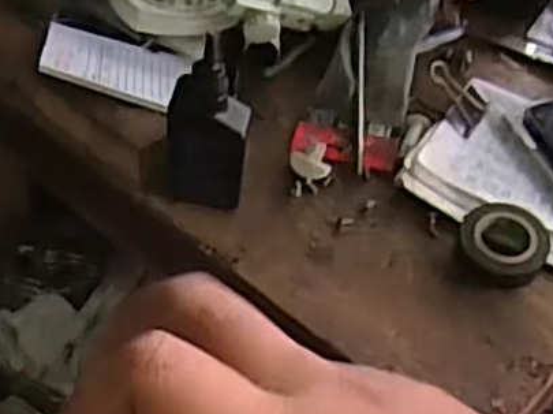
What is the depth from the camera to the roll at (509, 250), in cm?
61.8
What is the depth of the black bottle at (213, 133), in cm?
60.9
